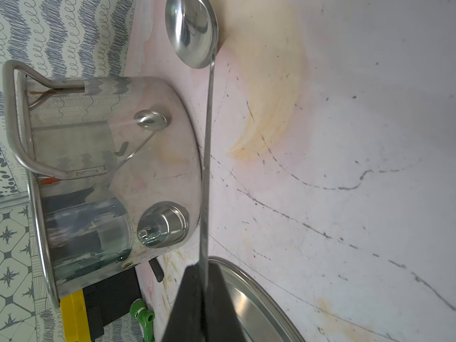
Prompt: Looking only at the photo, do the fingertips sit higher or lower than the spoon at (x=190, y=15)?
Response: Lower.

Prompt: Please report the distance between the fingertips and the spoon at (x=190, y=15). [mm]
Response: Approx. 205 millimeters.

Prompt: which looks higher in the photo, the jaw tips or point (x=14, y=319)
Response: The jaw tips.

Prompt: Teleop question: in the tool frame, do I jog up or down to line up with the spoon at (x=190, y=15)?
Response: Up.

